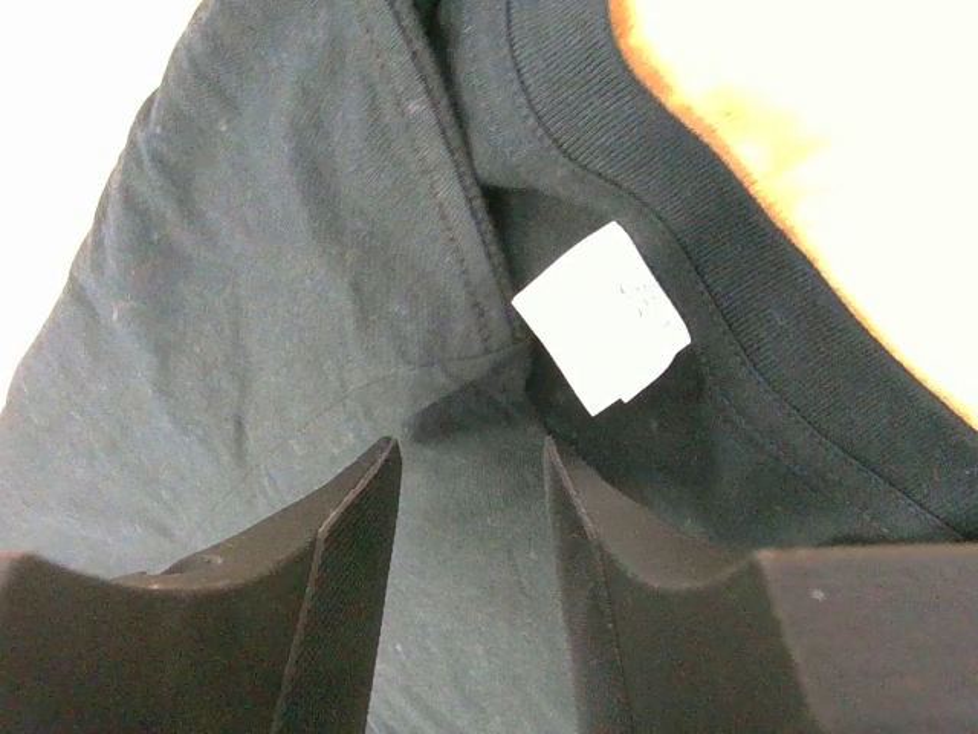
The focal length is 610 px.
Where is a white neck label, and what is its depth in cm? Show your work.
Position in the image: (599, 320)
Edges: (560, 256), (650, 384)
Span in pixels = √((650 − 560)² + (384 − 256)²) = 156 px
Actual span ≈ 3.2 cm
Depth = focal length × actual span / span in pixels = 610 × 3.2 / 156 = 12.5 cm
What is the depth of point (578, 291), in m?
0.12
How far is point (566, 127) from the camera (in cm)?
11.1
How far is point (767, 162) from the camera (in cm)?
11.0
